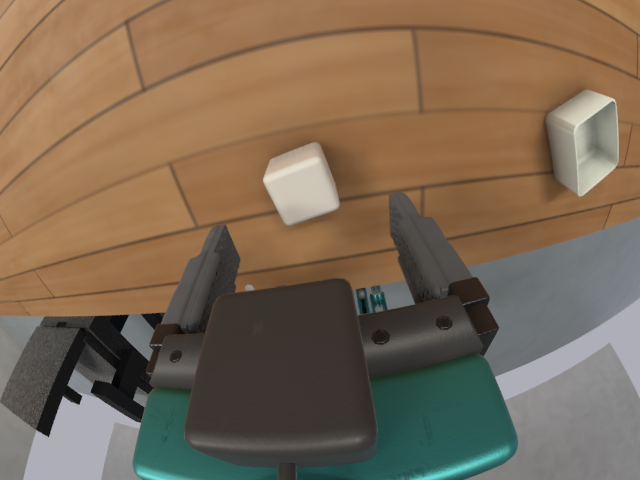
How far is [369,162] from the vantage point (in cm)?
22.2

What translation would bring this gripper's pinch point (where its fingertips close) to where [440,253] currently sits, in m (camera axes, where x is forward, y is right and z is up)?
(-0.058, 0.054, -0.012)

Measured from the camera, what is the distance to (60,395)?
0.523 meters

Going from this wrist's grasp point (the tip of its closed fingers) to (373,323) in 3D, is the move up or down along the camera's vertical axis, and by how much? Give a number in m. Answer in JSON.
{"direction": "down", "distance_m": 0.029}

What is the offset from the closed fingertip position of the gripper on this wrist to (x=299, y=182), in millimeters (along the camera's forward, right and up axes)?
(25, -8, 33)

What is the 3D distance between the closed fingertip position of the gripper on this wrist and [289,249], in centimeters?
11.8

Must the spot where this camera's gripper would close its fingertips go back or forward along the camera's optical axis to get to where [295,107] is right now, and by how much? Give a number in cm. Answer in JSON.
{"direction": "forward", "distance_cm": 3.4}

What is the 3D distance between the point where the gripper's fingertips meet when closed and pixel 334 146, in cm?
9.1

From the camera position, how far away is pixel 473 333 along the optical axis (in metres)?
0.060

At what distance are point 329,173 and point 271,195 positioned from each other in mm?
46

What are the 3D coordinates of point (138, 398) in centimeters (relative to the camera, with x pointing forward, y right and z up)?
(265.3, -247.0, -215.7)

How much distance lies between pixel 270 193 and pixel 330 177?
0.147 ft

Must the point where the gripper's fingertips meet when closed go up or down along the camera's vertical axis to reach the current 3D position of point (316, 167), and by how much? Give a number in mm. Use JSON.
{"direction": "up", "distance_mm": 42}

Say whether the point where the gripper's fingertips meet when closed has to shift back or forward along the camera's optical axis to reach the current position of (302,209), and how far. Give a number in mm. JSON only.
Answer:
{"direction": "forward", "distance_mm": 37}

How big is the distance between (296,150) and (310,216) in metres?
0.054

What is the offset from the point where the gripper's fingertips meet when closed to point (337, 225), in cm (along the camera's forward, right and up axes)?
(10.0, 2.3, 0.7)

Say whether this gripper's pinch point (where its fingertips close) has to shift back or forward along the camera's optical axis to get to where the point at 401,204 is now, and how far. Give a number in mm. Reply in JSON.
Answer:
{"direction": "back", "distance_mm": 23}

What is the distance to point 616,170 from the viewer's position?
217mm

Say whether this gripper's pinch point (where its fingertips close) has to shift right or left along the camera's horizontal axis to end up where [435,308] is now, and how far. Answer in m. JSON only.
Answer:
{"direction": "right", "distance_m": 0.039}

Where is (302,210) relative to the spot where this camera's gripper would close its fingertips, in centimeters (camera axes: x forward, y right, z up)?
(3.8, -0.6, 1.5)
